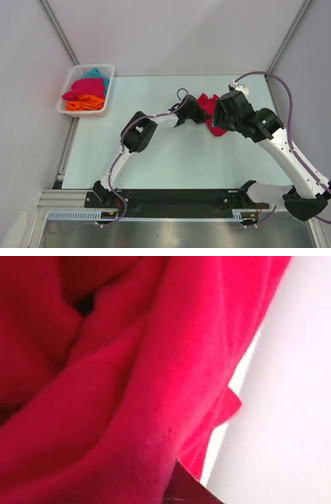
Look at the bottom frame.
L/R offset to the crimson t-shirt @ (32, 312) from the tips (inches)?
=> 1 inch to the left.
